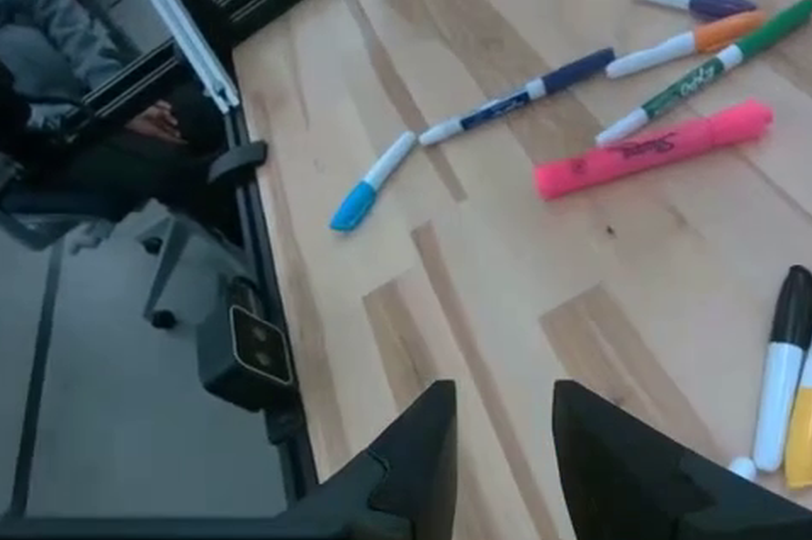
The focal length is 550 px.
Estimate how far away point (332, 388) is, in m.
0.318
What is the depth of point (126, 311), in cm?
181.3
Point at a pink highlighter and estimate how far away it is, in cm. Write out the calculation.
Location: (739, 123)
Endpoints: (538, 185), (771, 113)
Size in the image = √((771 - 538)² + (185 - 113)²) = 244 px
Real size ≈ 12.0 cm
Depth = focal length · real size / size in the image = 550 · 12.0 / 244 = 27.0 cm
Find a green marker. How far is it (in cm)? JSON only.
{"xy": [780, 26], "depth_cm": 30.0}
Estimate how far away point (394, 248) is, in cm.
35.0
